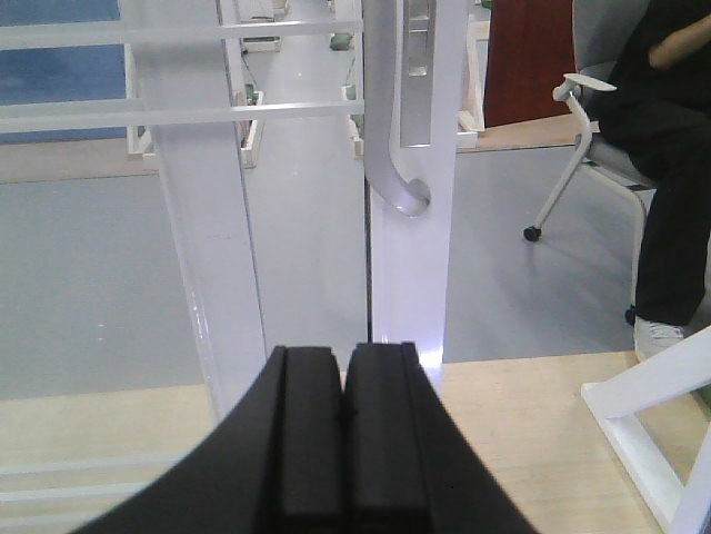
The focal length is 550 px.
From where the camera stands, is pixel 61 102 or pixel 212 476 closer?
pixel 212 476

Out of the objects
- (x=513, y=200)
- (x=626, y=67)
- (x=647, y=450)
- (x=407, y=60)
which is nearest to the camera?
(x=407, y=60)

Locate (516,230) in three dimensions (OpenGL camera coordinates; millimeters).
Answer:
(657, 46, -2027)

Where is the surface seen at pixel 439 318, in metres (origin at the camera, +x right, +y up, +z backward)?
(0.106, -0.080, -0.576)

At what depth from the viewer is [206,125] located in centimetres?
50.3

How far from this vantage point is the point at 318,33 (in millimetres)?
451

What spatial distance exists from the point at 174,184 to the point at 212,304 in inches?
5.62

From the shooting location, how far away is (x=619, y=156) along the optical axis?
4.890 feet

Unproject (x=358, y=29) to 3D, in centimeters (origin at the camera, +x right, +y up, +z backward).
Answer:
(1.6, 17.5, -44.8)

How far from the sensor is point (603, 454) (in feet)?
3.745

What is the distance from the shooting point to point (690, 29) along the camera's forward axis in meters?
1.423

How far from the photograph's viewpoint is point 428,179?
50.4 centimetres

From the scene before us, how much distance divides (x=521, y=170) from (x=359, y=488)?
260.0 cm

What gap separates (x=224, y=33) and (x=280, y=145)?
0.106 metres

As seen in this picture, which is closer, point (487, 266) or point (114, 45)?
point (114, 45)

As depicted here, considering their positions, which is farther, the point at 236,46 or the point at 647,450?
the point at 647,450

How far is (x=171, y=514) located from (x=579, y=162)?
69.37 inches

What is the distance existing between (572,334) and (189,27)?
1.360 meters

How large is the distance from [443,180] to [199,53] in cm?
24.1

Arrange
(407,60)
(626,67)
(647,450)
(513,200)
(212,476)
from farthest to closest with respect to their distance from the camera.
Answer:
(513,200), (626,67), (647,450), (407,60), (212,476)

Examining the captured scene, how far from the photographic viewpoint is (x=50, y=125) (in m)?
0.481

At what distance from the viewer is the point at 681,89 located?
4.811 ft

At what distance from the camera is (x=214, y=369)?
640 millimetres
